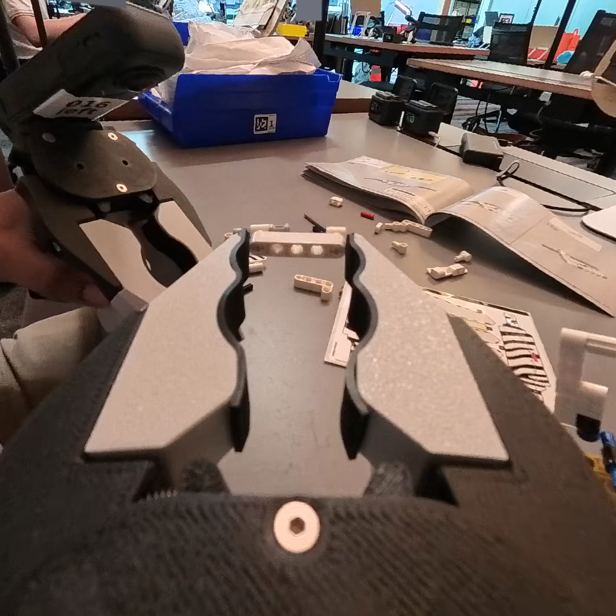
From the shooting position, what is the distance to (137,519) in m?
0.054

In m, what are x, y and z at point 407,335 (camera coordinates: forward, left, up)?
(0.088, -0.022, -0.005)

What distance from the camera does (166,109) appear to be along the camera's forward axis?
1.698ft

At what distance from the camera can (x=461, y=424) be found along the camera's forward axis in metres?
0.071

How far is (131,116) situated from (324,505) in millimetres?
771

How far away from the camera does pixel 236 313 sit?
4.12 inches

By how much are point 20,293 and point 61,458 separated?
162.4cm

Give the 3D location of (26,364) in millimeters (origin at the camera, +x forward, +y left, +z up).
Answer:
(295, 222, -41)

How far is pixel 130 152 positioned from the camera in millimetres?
226

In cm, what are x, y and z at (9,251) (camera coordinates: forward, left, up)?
(20.5, 16.9, 3.4)

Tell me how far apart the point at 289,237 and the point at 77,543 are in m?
0.118

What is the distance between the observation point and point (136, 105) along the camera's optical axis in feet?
2.077

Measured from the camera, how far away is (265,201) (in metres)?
0.419

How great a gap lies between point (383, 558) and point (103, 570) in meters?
0.035

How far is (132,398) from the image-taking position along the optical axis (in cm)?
7.3

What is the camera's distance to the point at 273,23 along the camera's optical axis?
1.008 m
